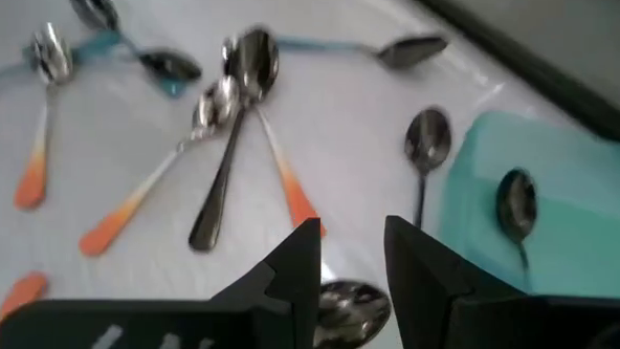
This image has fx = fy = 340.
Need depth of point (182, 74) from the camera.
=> about 12.4 inches
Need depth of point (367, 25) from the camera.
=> about 14.6 inches
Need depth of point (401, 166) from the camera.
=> about 11.1 inches
